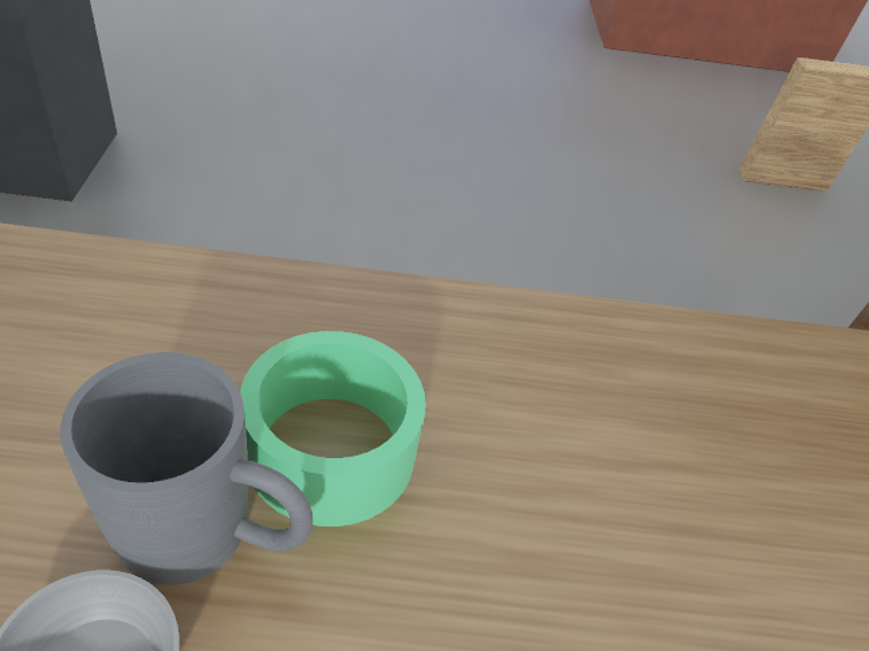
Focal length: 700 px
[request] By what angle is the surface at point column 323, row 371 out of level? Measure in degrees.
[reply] roughly 90 degrees
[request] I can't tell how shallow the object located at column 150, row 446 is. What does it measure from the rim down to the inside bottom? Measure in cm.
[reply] roughly 8.7 cm
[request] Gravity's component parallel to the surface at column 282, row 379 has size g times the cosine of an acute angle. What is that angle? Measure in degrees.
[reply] roughly 0 degrees
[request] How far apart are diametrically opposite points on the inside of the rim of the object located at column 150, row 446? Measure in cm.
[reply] roughly 6.4 cm
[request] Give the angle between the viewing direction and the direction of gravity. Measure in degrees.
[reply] roughly 46 degrees
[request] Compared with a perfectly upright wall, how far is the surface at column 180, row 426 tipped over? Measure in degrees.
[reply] roughly 3 degrees
